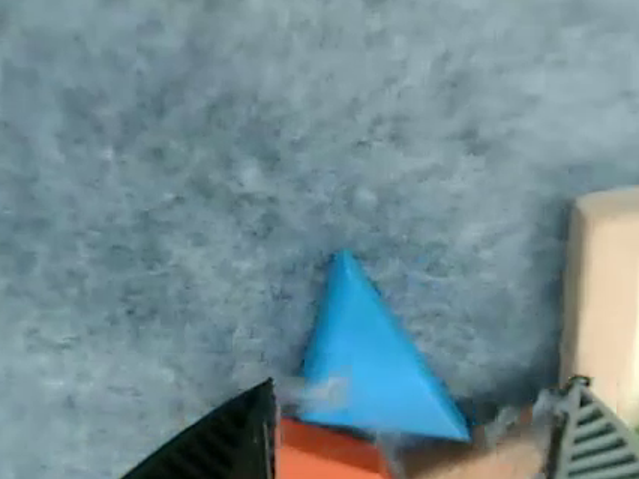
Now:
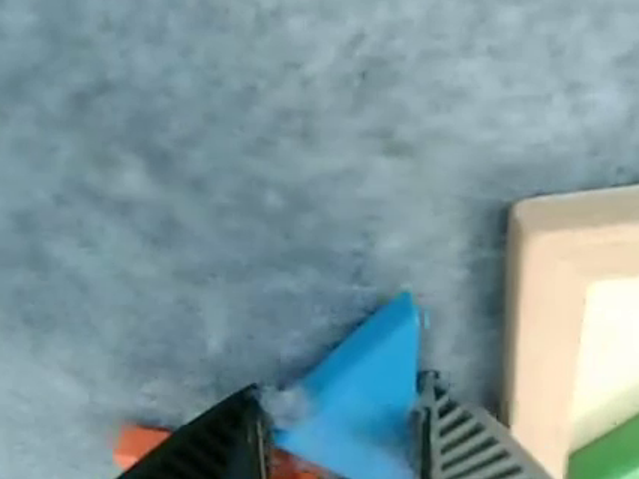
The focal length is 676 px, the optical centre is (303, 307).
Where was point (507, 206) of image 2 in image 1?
[570, 200]
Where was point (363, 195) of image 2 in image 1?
[445, 191]
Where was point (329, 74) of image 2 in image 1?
[423, 84]
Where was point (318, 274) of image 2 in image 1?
[400, 264]
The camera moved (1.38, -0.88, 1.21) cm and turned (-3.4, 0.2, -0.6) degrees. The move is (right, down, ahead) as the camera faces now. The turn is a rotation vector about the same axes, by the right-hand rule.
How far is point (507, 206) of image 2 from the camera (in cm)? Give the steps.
Same point in image 1: (570, 200)
Lens distortion: small
Corrected for the turn = (570, 200) rotated by (3.4, -0.2, 0.6) degrees = (572, 161)
Disparity in x = 572 - 507 = 65 px
Pixels from centre = 572 - 303 = 269 px
Depth = (focal length * move right - pixels from centre * move ahead) / disparity = (676 * 1.38 - 269 * 1.21) / 65 = (932.88 - 325.49) / 65 = 607.39 / 65 = 9.3 cm
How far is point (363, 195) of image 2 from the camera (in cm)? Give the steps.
Same point in image 1: (445, 191)
Lens distortion: small
Corrected for the turn = (445, 191) rotated by (3.4, -0.2, 0.6) degrees = (446, 151)
Disparity in x = 446 - 363 = 83 px
Pixels from centre = 446 - 303 = 143 px
Depth = (focal length * move right - pixels from centre * move ahead) / disparity = (676 * 1.38 - 143 * 1.21) / 83 = (932.88 - 173.03) / 83 = 759.85 / 83 = 9.2 cm
